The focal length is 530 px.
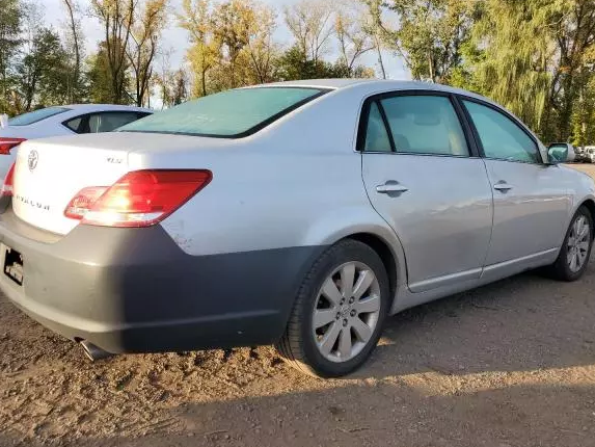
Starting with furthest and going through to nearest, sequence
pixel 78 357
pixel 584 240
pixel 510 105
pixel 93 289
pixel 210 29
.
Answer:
1. pixel 210 29
2. pixel 510 105
3. pixel 584 240
4. pixel 78 357
5. pixel 93 289

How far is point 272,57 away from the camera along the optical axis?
42.6m

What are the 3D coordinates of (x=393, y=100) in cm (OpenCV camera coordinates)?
(56, -72, 311)

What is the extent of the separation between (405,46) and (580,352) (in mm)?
37624

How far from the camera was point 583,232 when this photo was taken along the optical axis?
4.72m

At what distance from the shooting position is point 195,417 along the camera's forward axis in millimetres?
2299

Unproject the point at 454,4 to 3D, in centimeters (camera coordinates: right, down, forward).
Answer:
(1022, -1424, 3491)

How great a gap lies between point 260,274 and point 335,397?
744 mm

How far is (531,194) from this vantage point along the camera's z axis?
3859 mm

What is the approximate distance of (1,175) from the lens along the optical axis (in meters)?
4.89

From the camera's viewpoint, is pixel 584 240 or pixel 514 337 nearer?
pixel 514 337

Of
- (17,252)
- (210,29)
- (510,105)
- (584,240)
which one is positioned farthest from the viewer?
(210,29)

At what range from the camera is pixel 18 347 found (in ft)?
9.55

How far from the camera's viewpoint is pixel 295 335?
2.45 m

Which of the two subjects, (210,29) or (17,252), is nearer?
(17,252)

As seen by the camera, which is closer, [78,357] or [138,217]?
[138,217]

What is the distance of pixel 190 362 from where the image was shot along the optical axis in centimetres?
283

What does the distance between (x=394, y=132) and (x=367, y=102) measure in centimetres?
24

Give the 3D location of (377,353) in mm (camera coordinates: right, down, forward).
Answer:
(454, 741, 3017)

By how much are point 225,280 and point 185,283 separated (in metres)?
0.17

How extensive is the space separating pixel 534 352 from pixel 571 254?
72.6 inches

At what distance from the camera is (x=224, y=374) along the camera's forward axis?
270 centimetres

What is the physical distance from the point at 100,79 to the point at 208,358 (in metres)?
39.3
